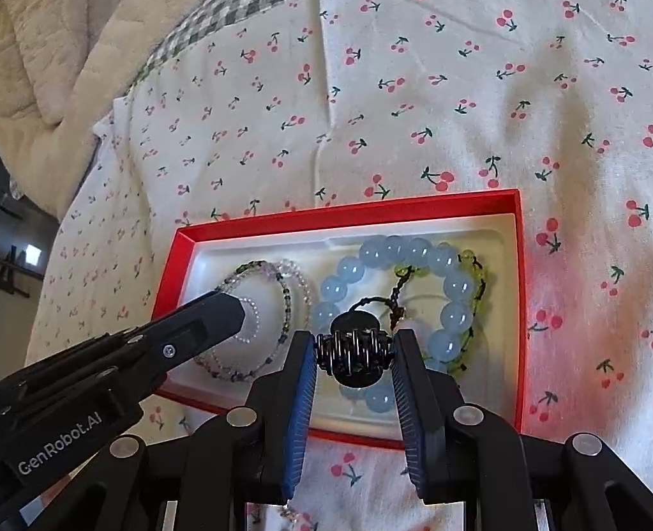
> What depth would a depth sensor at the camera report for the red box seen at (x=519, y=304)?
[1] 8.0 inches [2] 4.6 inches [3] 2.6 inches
2
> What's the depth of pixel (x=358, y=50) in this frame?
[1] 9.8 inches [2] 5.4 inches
1
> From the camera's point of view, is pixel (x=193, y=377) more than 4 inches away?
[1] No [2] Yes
2
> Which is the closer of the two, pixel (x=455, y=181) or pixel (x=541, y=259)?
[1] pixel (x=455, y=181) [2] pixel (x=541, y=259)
2
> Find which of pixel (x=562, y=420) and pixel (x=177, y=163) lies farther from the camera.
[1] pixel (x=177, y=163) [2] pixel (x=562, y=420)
1
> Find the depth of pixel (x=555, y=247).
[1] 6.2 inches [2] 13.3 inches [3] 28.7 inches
1
